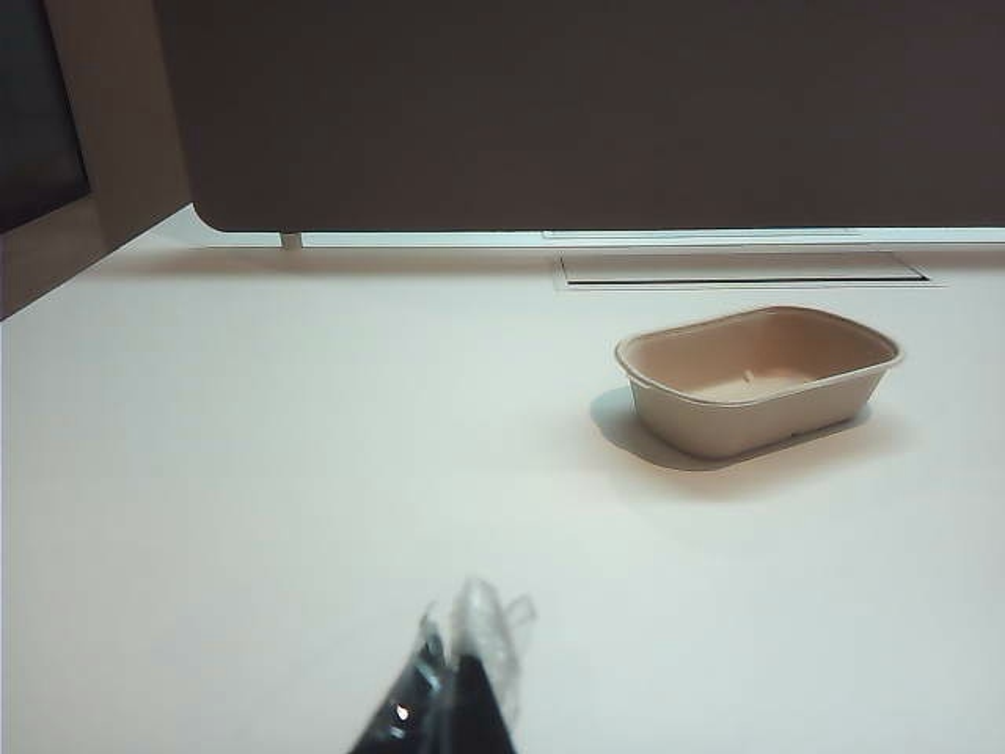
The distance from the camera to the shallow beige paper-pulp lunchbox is 21 inches.
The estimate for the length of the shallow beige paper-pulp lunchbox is 7 inches.
